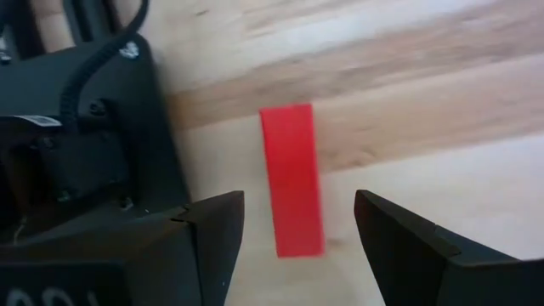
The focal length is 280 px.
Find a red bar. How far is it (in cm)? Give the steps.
Position in the image: (292, 178)
Edges: (285, 106), (300, 256)
Apparent size = sqrt((300 - 285)**2 + (256 - 106)**2) = 151 px
Physical size ~ 9.3 cm
Distance from the camera = focal length * physical size / apparent size = 280 * 9.3 / 151 = 17.2 cm
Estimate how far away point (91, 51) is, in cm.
14.9
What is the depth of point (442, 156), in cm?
16.8
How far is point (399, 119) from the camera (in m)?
0.167
